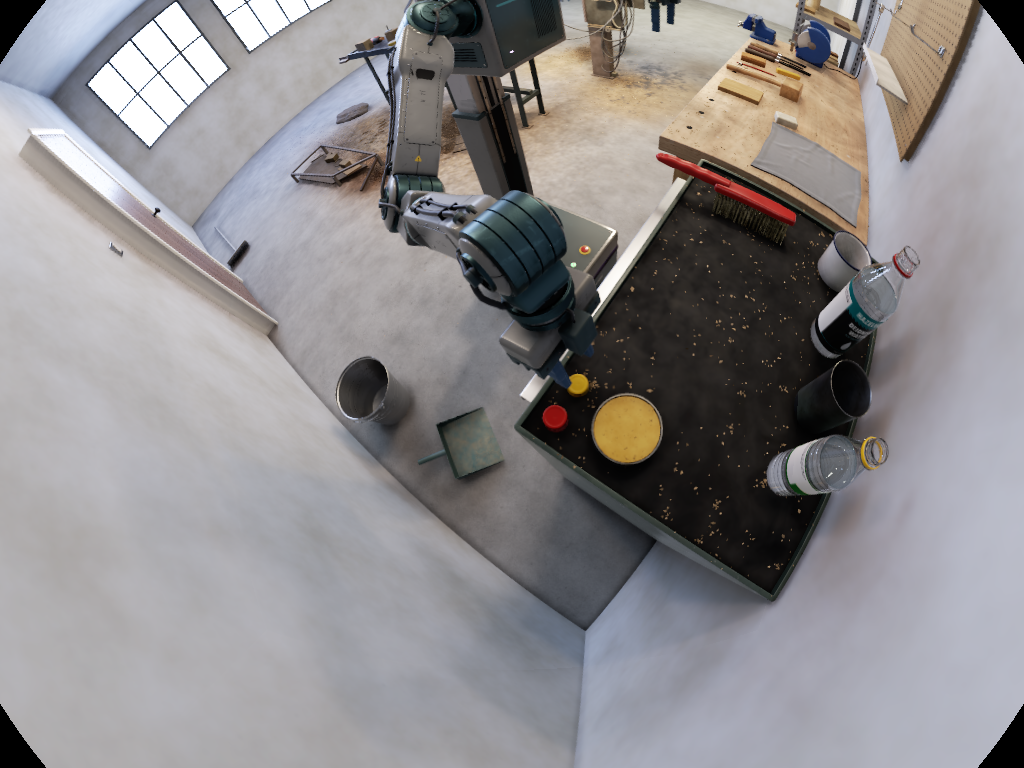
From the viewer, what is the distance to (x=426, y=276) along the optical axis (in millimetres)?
1868

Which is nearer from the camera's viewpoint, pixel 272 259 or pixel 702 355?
pixel 702 355

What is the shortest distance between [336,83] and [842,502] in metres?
6.50

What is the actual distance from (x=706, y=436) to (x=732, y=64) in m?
1.45

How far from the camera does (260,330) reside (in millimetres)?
1977

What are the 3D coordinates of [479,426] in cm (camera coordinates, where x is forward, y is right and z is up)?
(153.8, -13.8, -18.1)

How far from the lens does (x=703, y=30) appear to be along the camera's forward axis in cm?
252.5

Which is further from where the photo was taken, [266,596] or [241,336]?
[241,336]

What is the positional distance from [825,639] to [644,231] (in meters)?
0.69

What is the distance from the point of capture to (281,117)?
341.8cm

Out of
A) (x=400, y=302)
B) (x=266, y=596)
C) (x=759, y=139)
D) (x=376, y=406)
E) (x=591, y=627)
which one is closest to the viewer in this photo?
(x=266, y=596)

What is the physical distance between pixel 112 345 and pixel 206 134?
15.825ft

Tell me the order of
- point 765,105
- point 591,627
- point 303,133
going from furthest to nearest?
1. point 303,133
2. point 591,627
3. point 765,105

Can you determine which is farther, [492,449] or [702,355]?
[492,449]

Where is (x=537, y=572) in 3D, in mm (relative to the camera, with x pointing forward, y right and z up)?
(1298, 100, -741)

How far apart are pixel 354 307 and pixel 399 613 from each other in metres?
1.71

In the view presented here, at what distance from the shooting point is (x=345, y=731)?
27.6cm

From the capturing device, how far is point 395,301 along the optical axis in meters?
1.86

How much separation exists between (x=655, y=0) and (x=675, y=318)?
87.8 cm

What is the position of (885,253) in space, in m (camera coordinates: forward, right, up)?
(0.439, 0.789, 0.276)

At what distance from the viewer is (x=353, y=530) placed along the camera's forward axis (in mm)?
844

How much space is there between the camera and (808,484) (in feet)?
1.00

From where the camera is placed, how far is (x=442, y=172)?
2.16 metres
